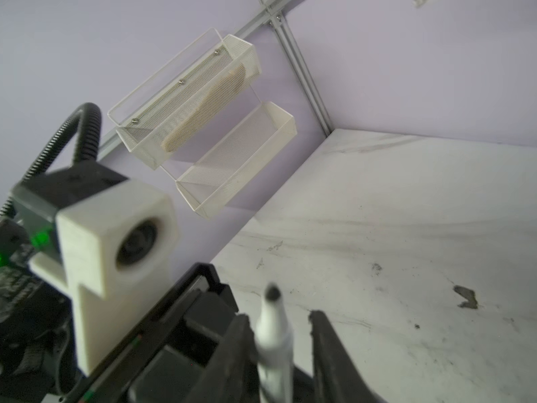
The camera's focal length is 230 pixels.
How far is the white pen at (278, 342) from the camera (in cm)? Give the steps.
Physical size ≈ 1.2 cm
Edge pixels: (255, 343), (292, 342)
Size in pixels = sqrt((292 - 255)^2 + (343 - 342)^2) = 37 px
Distance from the camera = focal length * physical size / size in pixels = 230 * 1.2 / 37 = 7.5 cm
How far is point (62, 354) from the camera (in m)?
0.140
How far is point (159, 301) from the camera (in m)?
0.134
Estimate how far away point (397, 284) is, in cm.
35.6
